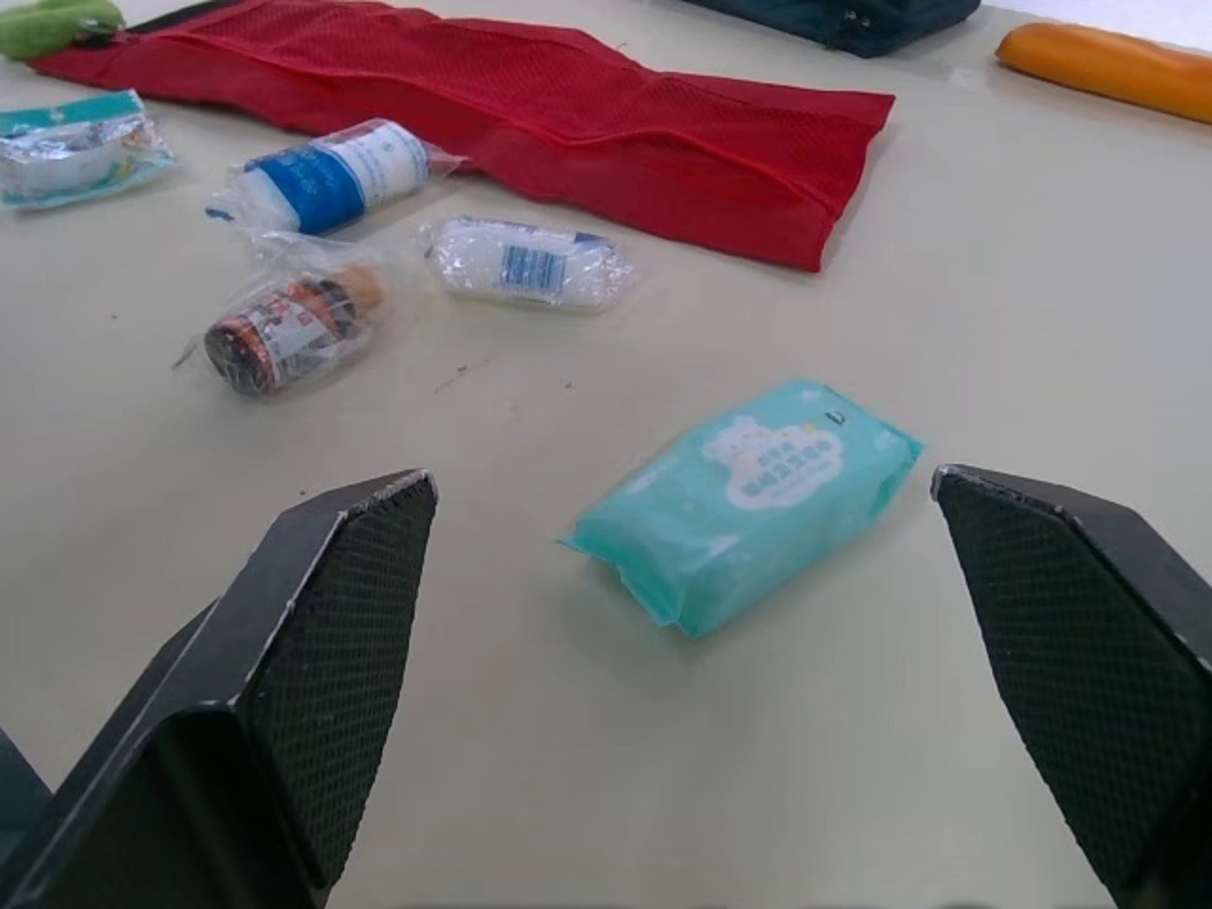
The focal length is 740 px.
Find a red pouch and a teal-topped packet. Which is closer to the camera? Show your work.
Red pouch: at (747, 169), depth: about 34.9 cm
Teal-topped packet: at (784, 478), depth: about 20.6 cm
Comparison: 20.6 < 34.9
Closer to the camera: teal-topped packet
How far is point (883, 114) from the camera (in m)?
0.419
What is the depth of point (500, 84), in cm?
41.7
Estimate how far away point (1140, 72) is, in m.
0.452
